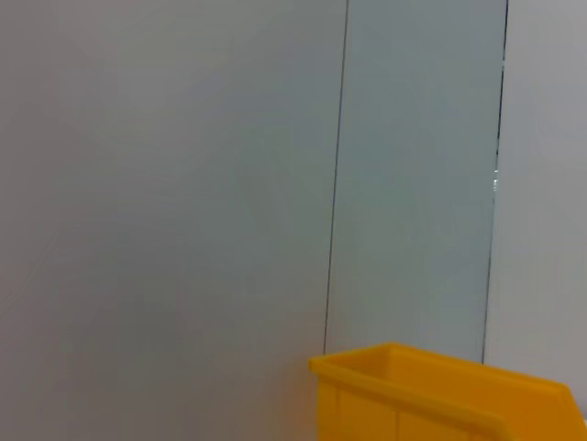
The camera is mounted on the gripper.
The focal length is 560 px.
### Nearer to camera: point (154, 281), or point (290, 339)?
point (154, 281)

### Which of these two is further from the camera: point (473, 212), point (68, 394)?
point (473, 212)

### Of the two, point (475, 198) and point (315, 382), which one is farther back?
point (475, 198)

### what's the real distance point (315, 382) to point (68, 394)
270 millimetres

### Estimate how far from the lens point (251, 172) is.
518 millimetres

### What is the distance between point (154, 281) and point (475, 198), measured point to point?
556 millimetres

### So how far is point (251, 172) from point (473, 212)?
450 millimetres

